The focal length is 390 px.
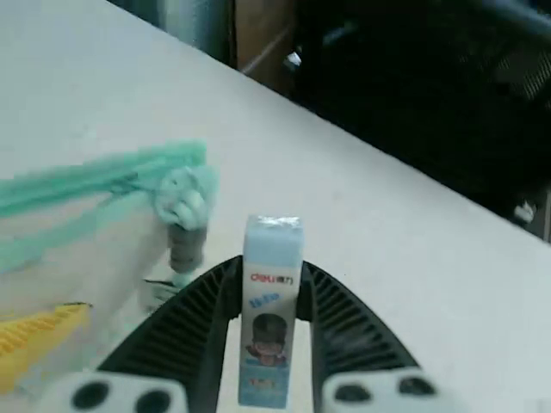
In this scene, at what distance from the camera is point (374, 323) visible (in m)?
0.098

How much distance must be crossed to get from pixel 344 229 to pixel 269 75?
3.726ft

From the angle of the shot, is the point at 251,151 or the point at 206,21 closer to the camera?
the point at 251,151

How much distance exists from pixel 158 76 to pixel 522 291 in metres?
0.500

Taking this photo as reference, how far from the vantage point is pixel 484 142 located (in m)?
0.581

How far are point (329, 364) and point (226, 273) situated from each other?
0.162 ft

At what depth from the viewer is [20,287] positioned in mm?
320

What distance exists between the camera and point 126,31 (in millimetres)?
539

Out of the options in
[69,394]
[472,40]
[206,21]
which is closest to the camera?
[69,394]

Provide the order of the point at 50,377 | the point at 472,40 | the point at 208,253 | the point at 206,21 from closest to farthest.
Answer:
the point at 50,377, the point at 208,253, the point at 472,40, the point at 206,21

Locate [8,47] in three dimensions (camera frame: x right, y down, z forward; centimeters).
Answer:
(-34.0, -19.6, 47.5)

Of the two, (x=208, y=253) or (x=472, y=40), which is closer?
(x=208, y=253)

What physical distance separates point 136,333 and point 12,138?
1.339 ft

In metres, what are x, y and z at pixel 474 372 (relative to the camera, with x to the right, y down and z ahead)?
(0.174, 0.152, 0.356)

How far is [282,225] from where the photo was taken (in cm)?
12.2

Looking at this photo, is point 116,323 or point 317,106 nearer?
point 116,323

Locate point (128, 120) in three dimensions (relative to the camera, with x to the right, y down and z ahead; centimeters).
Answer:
(-17.9, -10.0, 45.0)

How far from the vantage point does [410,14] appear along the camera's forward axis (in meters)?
0.487

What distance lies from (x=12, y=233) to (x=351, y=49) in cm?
49.1

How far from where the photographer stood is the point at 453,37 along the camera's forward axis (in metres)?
0.476

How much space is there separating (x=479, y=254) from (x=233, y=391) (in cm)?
30.7

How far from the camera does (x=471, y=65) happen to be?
19.56 inches

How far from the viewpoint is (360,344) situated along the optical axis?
91mm
